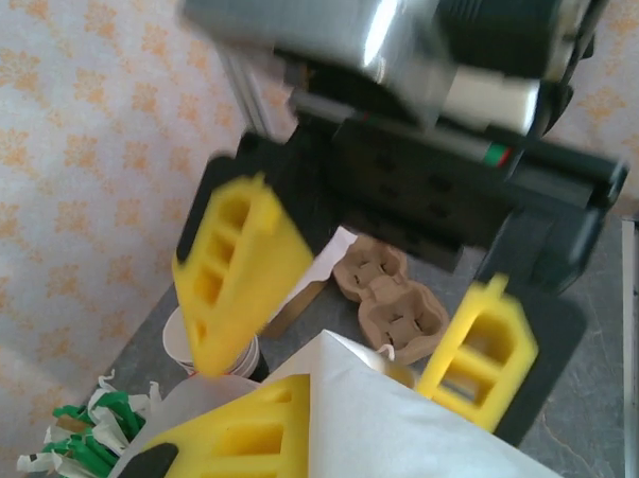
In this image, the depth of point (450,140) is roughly 114mm.
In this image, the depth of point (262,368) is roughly 542mm.
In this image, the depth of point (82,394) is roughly 661mm.
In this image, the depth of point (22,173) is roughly 534mm.
